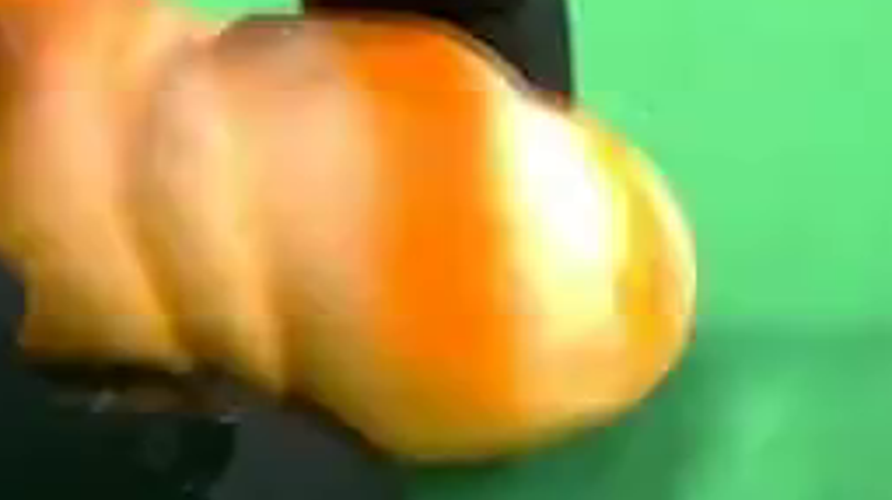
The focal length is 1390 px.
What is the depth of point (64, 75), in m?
0.127
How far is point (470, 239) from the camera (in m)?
0.134
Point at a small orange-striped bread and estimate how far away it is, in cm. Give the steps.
Location: (330, 211)
Endpoints: (195, 368), (291, 14)
Apparent size = √((291 - 195)² + (368 - 14)²) = 367 px
Actual size ≈ 3.6 cm
Depth = focal length · actual size / apparent size = 1390 · 3.6 / 367 = 13.6 cm
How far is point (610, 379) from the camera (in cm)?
14.5
